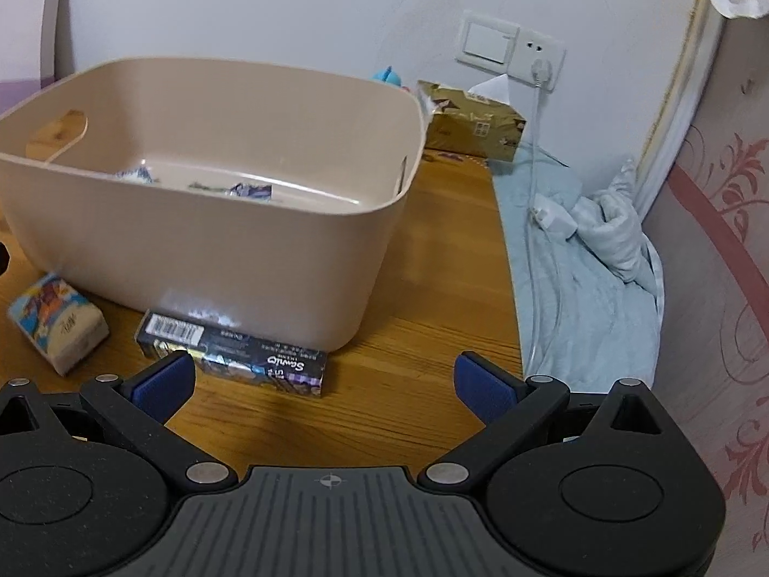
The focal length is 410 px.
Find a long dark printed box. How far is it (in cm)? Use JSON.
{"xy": [223, 353], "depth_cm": 21.8}
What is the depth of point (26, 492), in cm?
4.2
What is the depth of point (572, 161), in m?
0.629
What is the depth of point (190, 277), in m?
0.202
